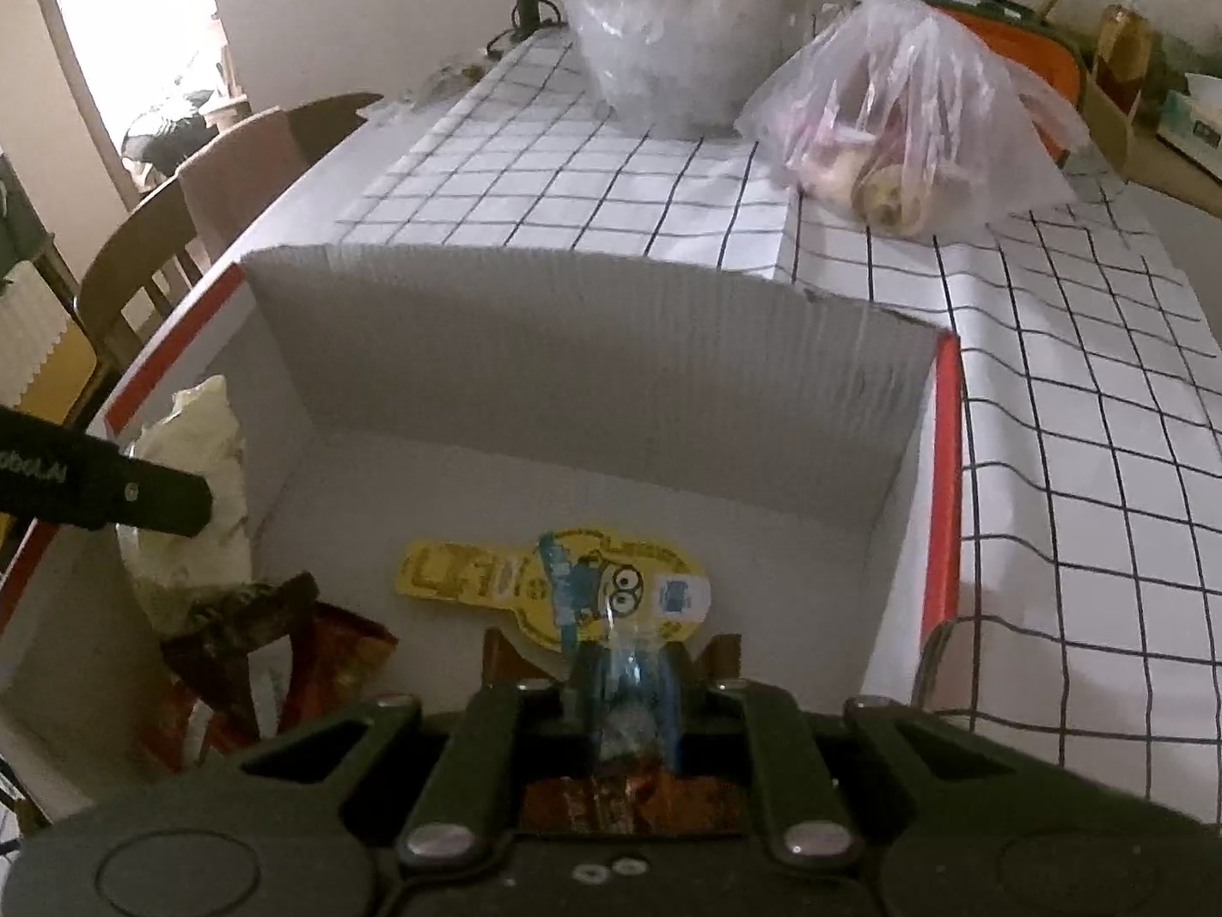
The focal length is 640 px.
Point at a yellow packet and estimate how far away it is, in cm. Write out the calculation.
Position in the image: (581, 579)
Edge pixels: (445, 601), (708, 580)
Span in the image = √((708 − 445)² + (601 − 580)²) = 264 px
True span ≈ 9.9 cm
Depth = focal length × true span ÷ span in the image = 640 × 9.9 ÷ 264 = 24.0 cm
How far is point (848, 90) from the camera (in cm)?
32.5
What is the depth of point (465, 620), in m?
0.239
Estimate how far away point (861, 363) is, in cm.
18.5
